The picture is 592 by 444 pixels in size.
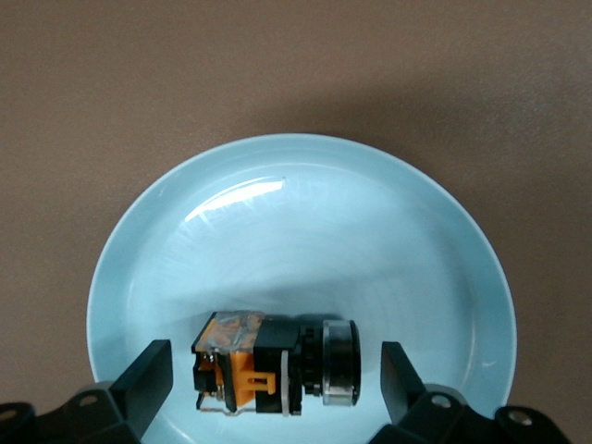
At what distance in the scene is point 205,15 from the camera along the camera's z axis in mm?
150

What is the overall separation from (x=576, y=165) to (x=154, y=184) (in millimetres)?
176

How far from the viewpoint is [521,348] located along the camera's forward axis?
0.166m

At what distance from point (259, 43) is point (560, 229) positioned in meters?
0.153

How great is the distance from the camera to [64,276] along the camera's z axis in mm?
176

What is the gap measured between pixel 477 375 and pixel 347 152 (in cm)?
11.4

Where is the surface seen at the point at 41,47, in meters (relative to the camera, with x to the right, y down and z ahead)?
(-0.114, -0.079, 0.157)

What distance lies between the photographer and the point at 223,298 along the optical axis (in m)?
0.166

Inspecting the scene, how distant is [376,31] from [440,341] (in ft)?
0.446

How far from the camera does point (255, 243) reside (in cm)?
15.9

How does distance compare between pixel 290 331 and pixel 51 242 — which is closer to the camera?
pixel 290 331

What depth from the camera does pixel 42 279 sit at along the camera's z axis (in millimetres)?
177

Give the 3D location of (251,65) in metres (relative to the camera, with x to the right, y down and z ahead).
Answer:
(-0.020, -0.069, 0.152)

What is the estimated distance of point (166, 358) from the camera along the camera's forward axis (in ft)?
0.481

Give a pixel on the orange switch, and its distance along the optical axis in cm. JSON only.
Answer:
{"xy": [268, 363], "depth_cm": 13.8}

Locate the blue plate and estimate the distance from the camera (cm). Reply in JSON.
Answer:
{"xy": [185, 240], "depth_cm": 16.1}

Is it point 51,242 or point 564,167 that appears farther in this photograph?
point 51,242

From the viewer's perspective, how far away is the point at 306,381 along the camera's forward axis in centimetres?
14.1
